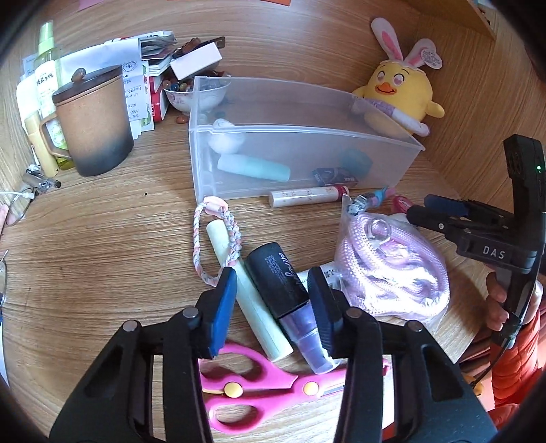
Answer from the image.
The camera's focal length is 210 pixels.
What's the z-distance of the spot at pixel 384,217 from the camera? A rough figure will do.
15 cm

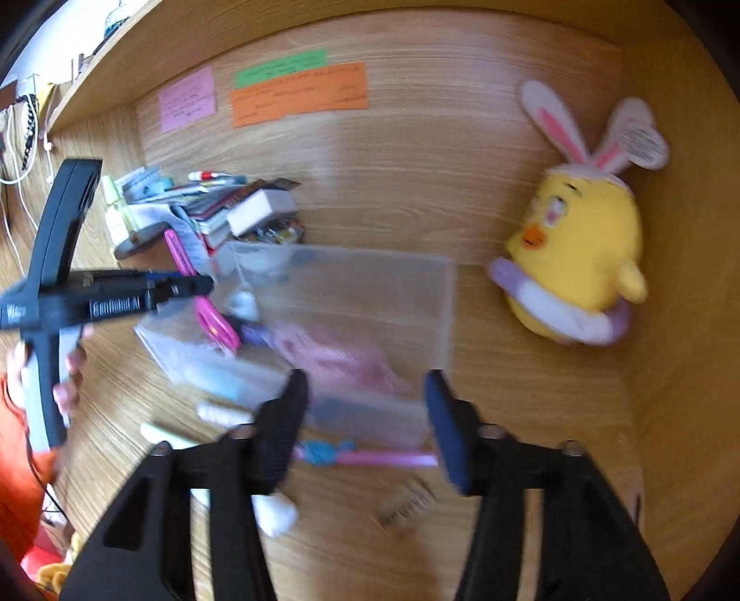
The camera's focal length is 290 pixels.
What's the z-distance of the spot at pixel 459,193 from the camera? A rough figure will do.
32 cm

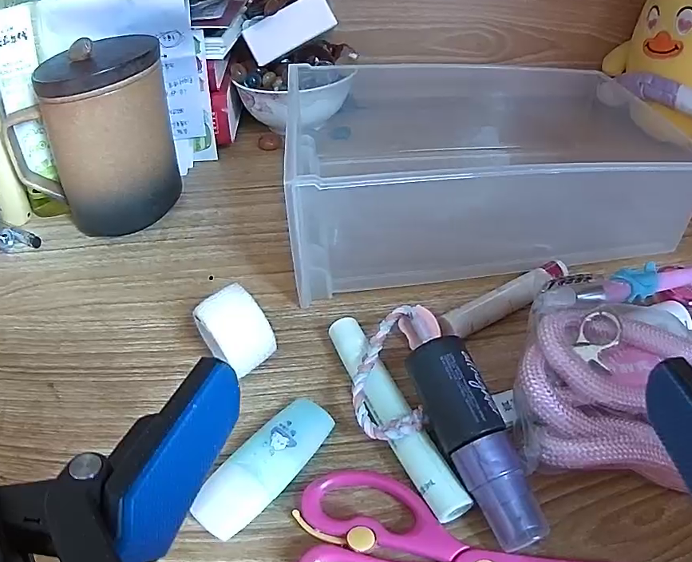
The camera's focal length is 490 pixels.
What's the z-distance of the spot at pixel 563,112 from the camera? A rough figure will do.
36 cm

